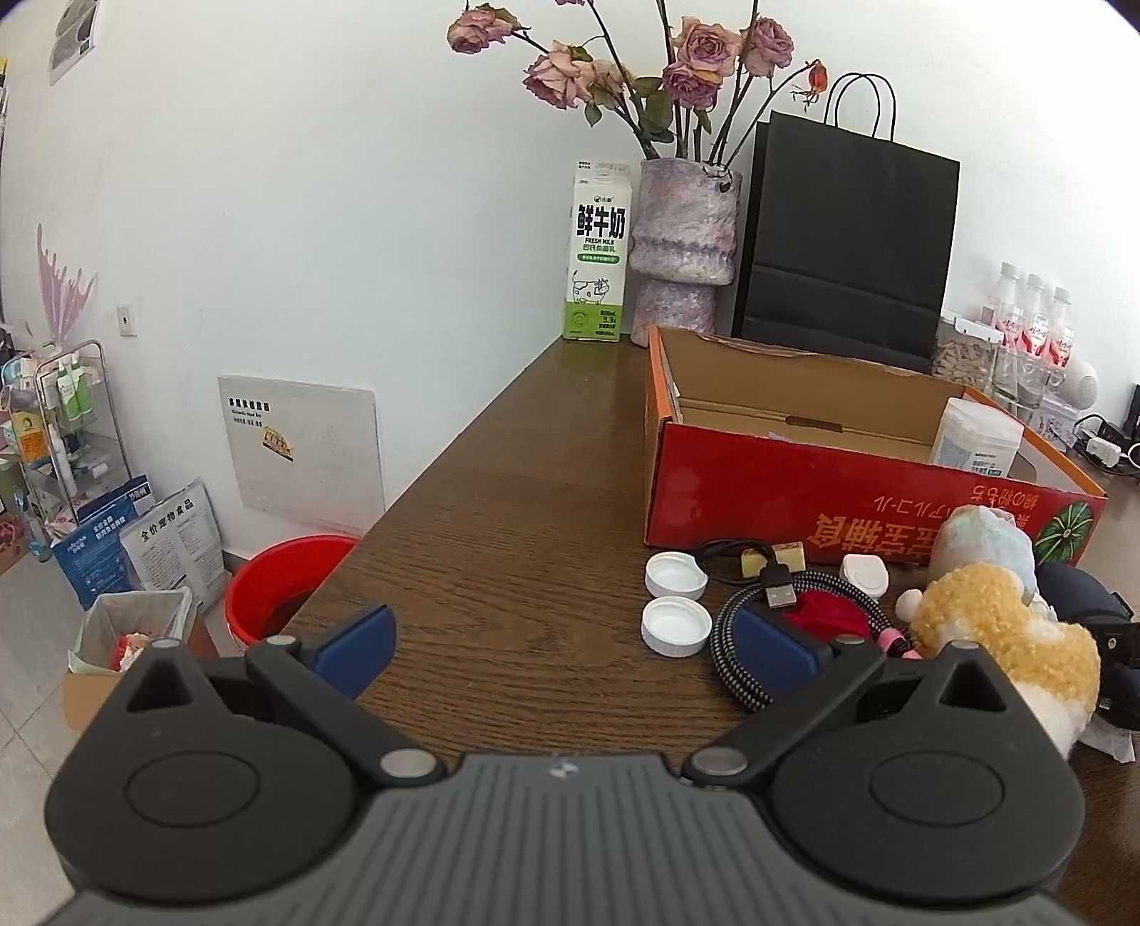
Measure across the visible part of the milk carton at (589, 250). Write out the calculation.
Physical span ≈ 7.2 cm
Edge pixels: (568, 249), (627, 253)
Span in pixels = √((627 − 568)² + (253 − 249)²) = 59 px
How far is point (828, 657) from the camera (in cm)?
9.2
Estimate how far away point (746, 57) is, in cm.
40.5
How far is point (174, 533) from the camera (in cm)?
102.5
